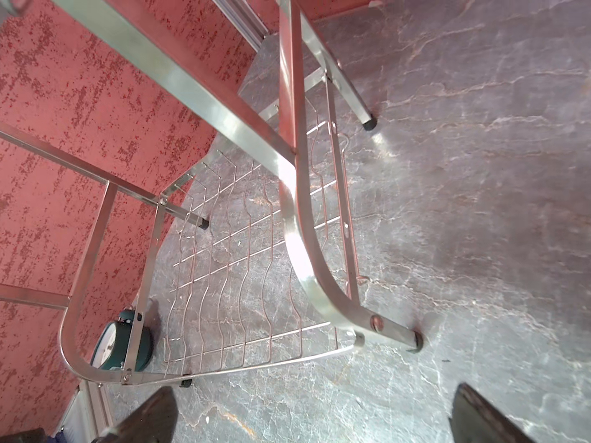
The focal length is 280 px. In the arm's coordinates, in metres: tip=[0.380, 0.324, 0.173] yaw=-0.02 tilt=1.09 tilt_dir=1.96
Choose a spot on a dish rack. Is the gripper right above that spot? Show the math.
Dish rack: pixel (260, 307)
Spot straight below the gripper: (437, 403)
Error right in the image ≈ -0.186 m
Error up in the image ≈ 0.098 m
Image right, in the arm's axes = (cos(yaw), sin(yaw)) = (cos(-0.02), sin(-0.02)) = (1.000, -0.020)
Image up, in the arm's axes = (-sin(yaw), cos(yaw)) = (0.020, 1.000)
Move = error right · image right + error up · image up = -0.186 · (1.000, -0.020) + 0.098 · (0.020, 1.000) = (-0.184, 0.102) m
New position = tip + move = (0.380, 0.324) + (-0.184, 0.102) = (0.196, 0.426) m
Length of the move = √((-0.184)² + 0.102²) = 0.210 m
Lined up (within 0.02 m)? 0.210 ≥ 0.02, so no
